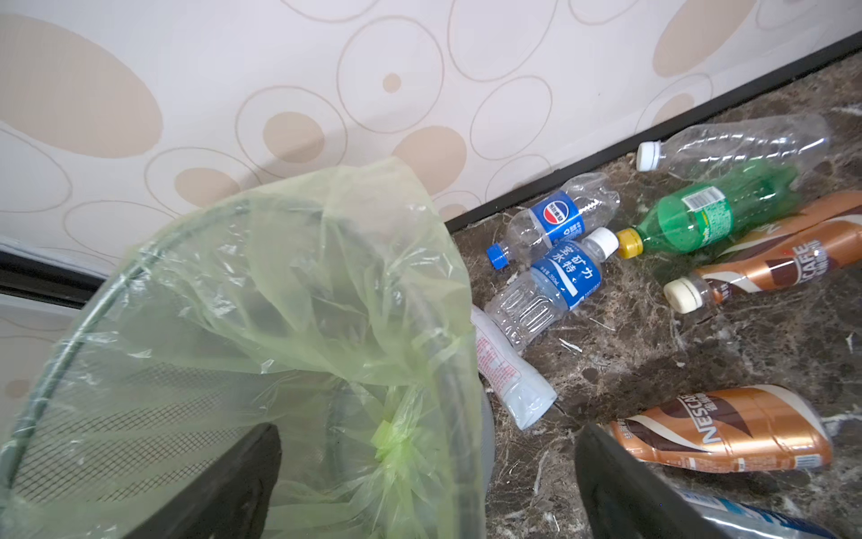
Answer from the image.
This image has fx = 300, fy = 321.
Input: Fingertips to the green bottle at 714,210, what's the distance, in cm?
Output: 36.6 centimetres.
